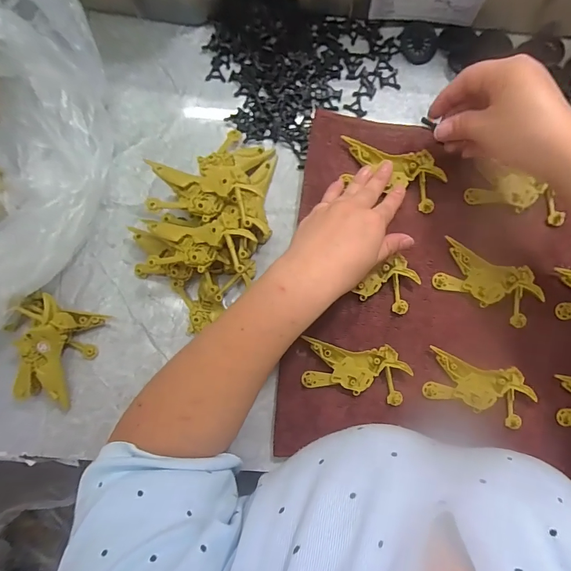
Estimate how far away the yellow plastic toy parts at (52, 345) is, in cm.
35.7
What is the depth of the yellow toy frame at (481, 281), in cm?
36.5
